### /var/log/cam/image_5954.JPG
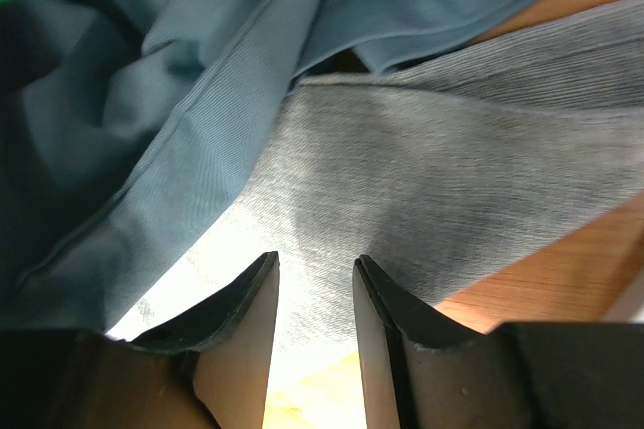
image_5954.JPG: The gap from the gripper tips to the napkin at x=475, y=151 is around 0.070 metres.
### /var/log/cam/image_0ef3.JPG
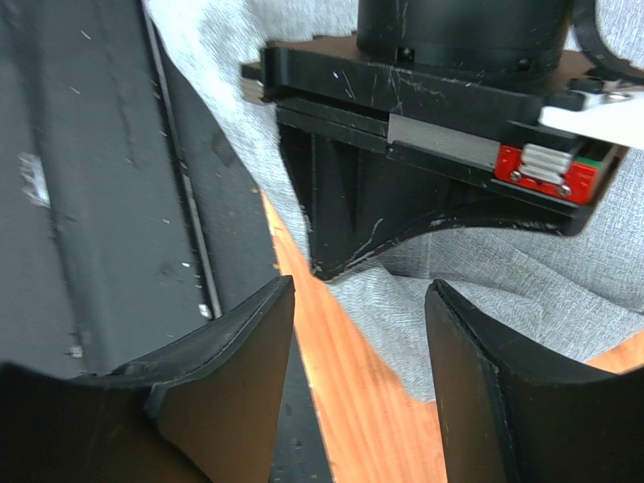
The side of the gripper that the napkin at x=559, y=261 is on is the right.
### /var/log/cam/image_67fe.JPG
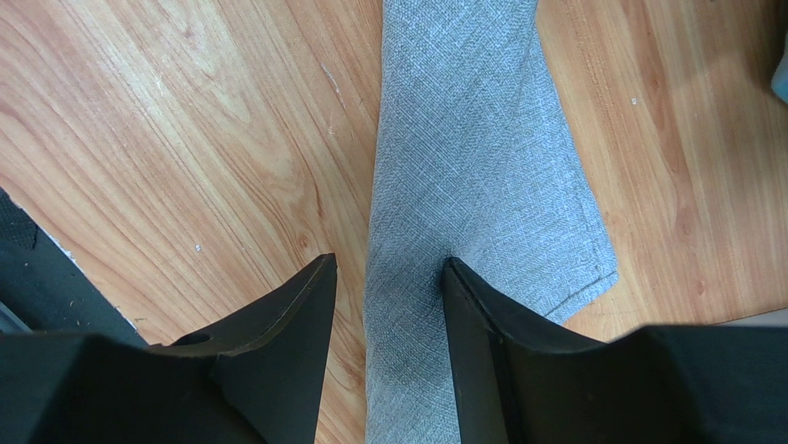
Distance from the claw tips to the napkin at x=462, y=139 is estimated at 0.055 metres.
